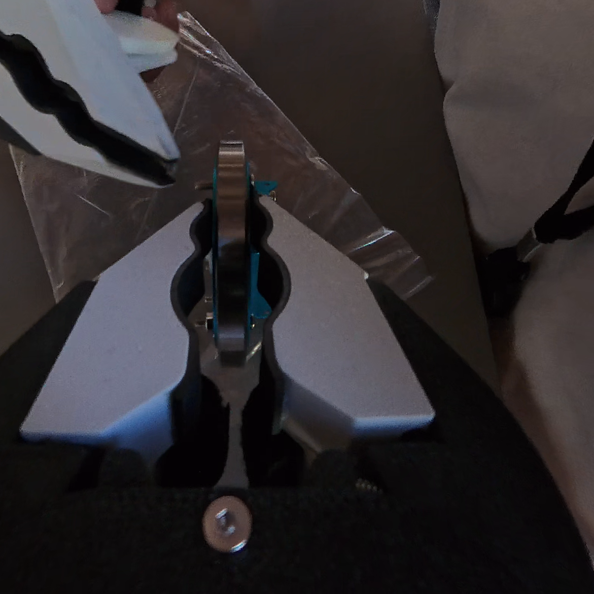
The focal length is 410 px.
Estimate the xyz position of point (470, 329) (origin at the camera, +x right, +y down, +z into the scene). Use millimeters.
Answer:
(78, 12, 209)

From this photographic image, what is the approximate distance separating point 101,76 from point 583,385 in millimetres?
208

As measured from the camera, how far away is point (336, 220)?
0.230 m

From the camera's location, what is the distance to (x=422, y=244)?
0.225 metres

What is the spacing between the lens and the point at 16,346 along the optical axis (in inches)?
2.86

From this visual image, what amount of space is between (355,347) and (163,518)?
44mm

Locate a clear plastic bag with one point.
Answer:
[277,153]

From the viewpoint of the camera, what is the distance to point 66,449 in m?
0.061

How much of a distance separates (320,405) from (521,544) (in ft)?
0.096

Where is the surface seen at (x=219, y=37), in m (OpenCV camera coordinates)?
(-0.061, -0.205, 0.289)

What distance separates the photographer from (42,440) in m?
0.061

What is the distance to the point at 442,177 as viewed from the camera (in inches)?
9.45

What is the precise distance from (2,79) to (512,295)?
0.794 feet

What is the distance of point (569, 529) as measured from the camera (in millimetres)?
64

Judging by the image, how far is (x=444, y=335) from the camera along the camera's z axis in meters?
0.209
